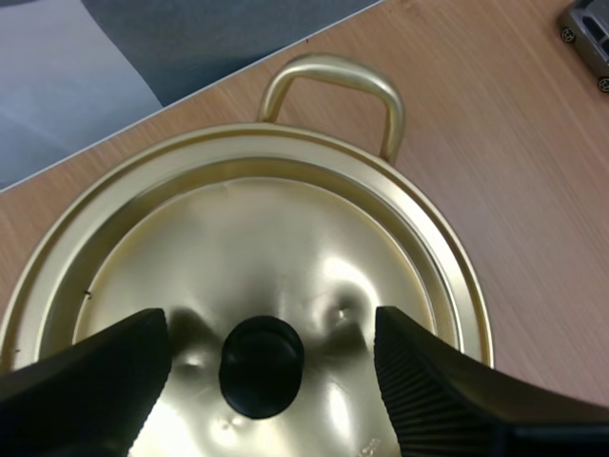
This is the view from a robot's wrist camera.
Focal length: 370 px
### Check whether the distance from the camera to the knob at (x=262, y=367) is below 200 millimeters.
Yes

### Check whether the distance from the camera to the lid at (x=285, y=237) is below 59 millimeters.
No

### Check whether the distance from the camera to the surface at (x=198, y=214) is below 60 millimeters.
No

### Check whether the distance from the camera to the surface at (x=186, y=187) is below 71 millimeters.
No

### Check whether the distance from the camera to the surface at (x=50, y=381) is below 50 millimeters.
No

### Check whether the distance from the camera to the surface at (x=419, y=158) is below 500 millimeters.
Yes

